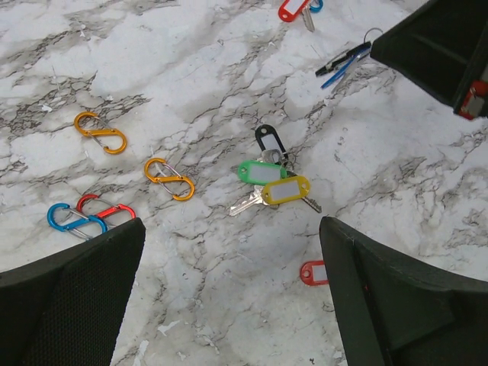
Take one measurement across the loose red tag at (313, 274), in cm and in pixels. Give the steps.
Real span ≈ 2.3 cm
Edges: (311, 261), (315, 286)
Span in pixels = sqrt((315 - 311)^2 + (286 - 261)^2) = 25 px
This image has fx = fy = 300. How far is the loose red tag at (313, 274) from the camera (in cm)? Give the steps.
Distance from the camera = focal length * real span / span in pixels = 300 * 2.3 / 25 = 27.6 cm
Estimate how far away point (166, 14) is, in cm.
31.9
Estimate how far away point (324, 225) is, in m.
0.143
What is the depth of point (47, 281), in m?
0.075
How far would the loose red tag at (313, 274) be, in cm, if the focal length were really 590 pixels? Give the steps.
Distance from the camera = focal length * real span / span in pixels = 590 * 2.3 / 25 = 54.3 cm
